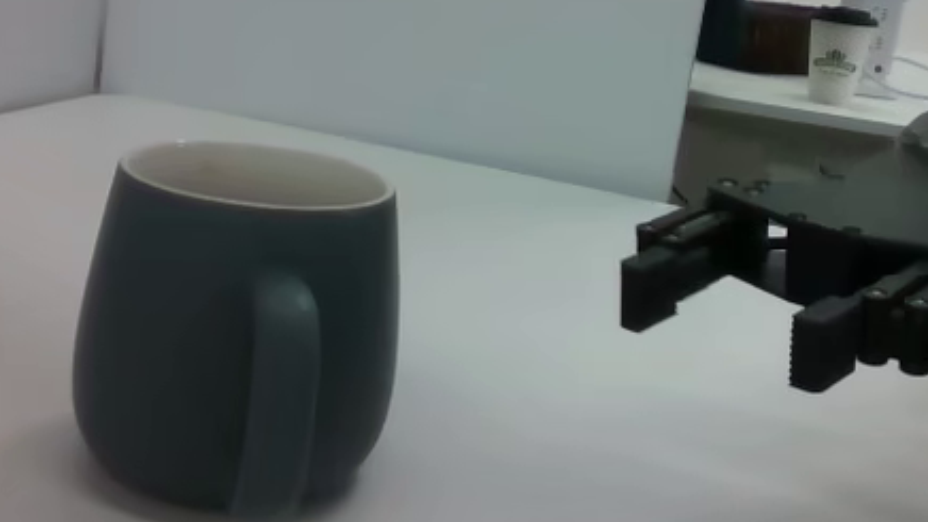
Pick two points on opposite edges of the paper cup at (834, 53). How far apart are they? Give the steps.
Real size ≈ 7.9 cm
Edge pixels: (810, 45), (862, 63)
Size in the image = √((862 − 810)² + (63 − 45)²) = 55 px
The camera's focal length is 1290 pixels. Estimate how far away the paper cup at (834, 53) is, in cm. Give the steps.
Depth = focal length × real size / size in the image = 1290 × 7.9 / 55 = 185.3 cm
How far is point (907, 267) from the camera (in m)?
0.354
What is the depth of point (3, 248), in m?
0.610
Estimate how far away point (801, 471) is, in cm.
49.0
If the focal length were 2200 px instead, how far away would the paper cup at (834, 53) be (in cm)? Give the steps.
Depth = focal length × real size / size in the image = 2200 × 7.9 / 55 = 316.0 cm
